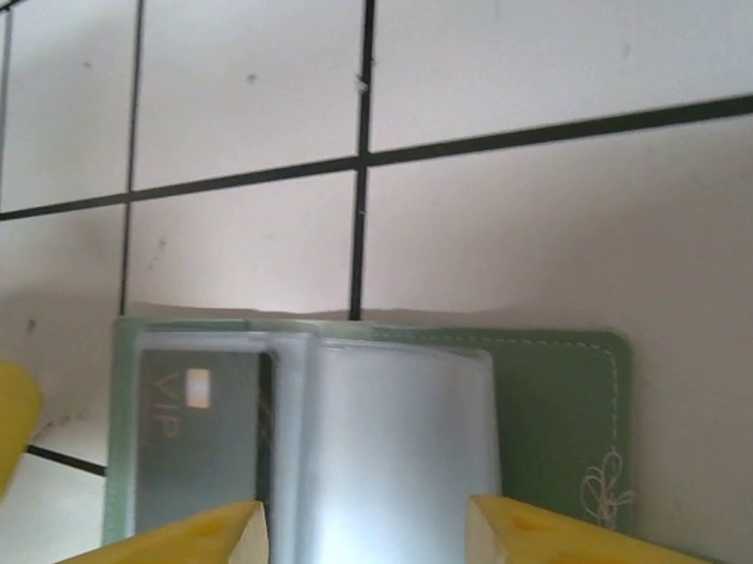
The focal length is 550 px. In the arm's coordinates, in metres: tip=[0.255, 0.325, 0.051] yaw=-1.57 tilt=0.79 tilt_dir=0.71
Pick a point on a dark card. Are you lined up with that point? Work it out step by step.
Dark card: pixel (193, 430)
Going straight down, the gripper lands at: (450, 493)
Gap right in the image ~ -0.078 m
Gap up in the image ~ 0.012 m
Image right, in the arm's axes = (cos(yaw), sin(yaw)) = (cos(-1.57), sin(-1.57)) = (0.001, -1.000)
Image up, in the arm's axes = (-sin(yaw), cos(yaw)) = (1.000, 0.001)
Move = gap right * image right + gap up * image up = -0.078 * (0.001, -1.000) + 0.012 * (1.000, 0.001) = (0.012, 0.078) m
New position = tip + move = (0.255, 0.325) + (0.012, 0.078) = (0.267, 0.403) m
Distance to move = sqrt(0.012**2 + 0.078**2) = 0.079 m
Lined up (within 0.02 m)? 0.079 >= 0.02, so no
